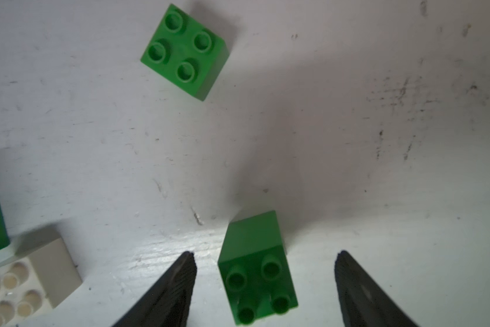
From where this photo was taken, how far away is the green cube near (257, 267), in inches? A rough figure will do. Answer: 4 inches
